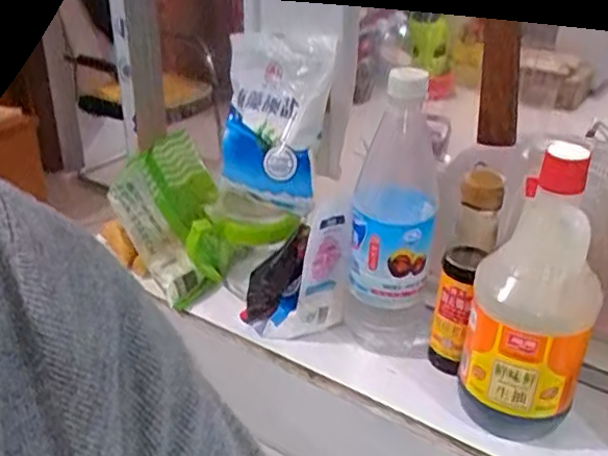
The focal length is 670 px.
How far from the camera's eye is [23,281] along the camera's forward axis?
20.5 cm

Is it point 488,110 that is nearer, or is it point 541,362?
point 541,362

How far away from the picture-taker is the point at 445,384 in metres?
0.578

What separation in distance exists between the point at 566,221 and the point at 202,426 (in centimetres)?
30.0

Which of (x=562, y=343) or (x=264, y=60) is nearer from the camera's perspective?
(x=562, y=343)

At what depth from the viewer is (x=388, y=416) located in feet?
1.822

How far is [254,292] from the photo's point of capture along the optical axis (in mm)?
613

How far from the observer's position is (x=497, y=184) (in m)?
0.530

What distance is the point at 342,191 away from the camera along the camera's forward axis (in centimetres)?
66.5

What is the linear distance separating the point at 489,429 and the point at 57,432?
40.8 cm

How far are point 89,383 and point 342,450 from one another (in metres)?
0.447

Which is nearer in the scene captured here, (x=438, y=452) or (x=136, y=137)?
(x=438, y=452)

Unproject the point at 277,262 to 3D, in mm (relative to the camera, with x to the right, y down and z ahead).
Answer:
(-23, 30, 578)

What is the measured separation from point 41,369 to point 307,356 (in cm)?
41.8

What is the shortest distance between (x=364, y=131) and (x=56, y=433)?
44.9cm

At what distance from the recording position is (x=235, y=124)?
624 millimetres

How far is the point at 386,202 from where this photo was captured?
593 mm

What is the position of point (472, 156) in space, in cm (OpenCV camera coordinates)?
(14.4, -6.1, 58.5)

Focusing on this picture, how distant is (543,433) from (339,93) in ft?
1.091

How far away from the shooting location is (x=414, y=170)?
56.8 cm

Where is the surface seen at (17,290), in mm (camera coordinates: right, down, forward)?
(-89, 20, 204)

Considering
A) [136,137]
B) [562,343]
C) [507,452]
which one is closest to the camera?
[562,343]

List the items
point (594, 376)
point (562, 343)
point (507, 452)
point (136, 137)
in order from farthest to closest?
point (136, 137) > point (594, 376) > point (507, 452) > point (562, 343)
